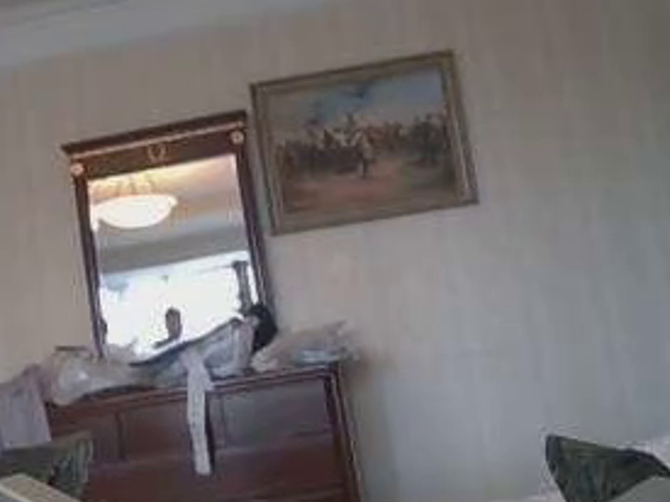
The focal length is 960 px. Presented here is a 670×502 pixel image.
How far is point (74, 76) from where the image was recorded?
3884mm

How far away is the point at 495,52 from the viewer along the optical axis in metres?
3.79

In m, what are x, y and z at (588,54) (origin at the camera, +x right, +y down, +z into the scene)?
(0.985, -0.767, 3.767)

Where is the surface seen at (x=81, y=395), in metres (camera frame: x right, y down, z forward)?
(-0.887, 0.508, 3.297)

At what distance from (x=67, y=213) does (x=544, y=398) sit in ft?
6.60

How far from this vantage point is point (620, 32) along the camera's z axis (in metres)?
3.77

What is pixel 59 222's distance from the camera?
382.4cm

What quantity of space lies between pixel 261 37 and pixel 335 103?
0.41 metres

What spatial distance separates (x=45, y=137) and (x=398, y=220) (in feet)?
4.88

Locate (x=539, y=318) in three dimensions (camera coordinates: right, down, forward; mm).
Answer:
(772, 254, 3678)

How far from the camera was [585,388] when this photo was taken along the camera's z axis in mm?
3639

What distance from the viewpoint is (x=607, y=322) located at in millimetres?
3660

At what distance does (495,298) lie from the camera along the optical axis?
145.50 inches

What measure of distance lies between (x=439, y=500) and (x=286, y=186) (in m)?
1.34

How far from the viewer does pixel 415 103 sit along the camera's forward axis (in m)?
3.79

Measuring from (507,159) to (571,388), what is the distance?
2.965 ft

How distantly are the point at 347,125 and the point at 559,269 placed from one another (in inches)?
38.93

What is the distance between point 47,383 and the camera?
3320mm
